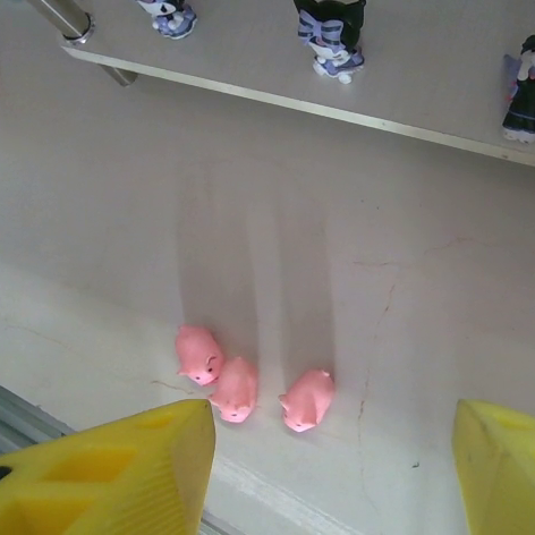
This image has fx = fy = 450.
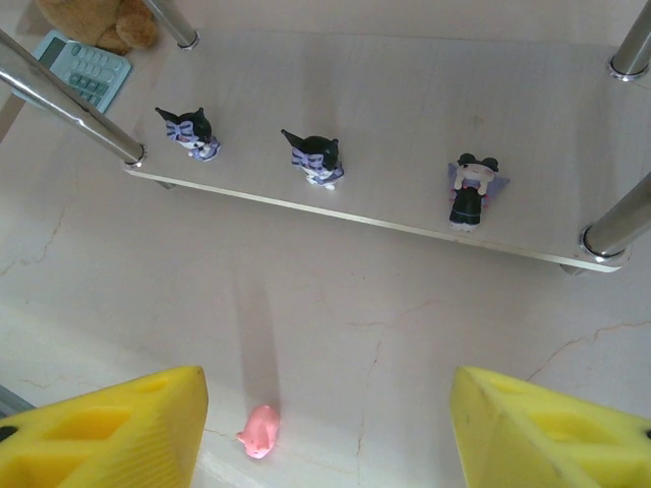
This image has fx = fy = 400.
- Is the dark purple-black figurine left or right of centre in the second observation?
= right
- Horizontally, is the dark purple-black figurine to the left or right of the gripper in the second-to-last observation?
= left
